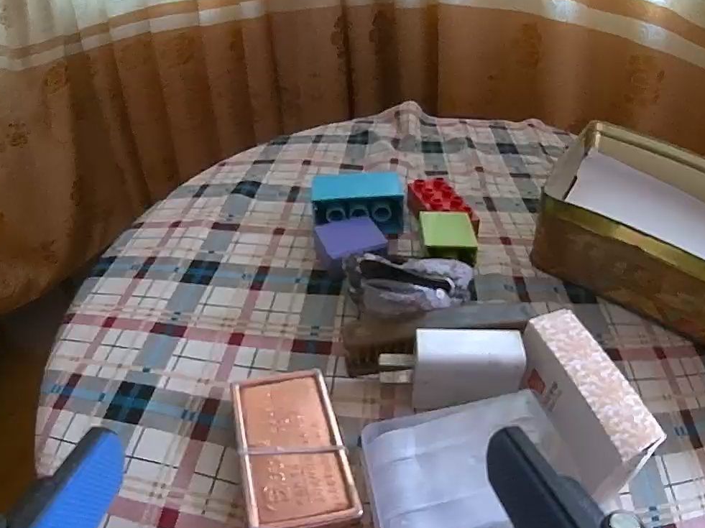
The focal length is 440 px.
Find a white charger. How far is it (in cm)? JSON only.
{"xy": [468, 368], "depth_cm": 17.1}
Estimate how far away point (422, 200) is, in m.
0.301
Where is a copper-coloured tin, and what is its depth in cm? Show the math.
Location: (295, 465)
Edge pixels: (240, 467), (345, 446)
Size in the image = √((345 - 240)² + (467 - 446)²) = 107 px
Physical size ≈ 4.2 cm
Distance = focal length · physical size / size in the image = 440 · 4.2 / 107 = 17.3 cm
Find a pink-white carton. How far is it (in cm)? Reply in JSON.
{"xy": [593, 400], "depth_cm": 13.8}
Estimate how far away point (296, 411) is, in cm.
18.2
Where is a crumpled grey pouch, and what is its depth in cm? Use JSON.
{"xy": [410, 285], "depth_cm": 21.2}
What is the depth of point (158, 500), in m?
0.162
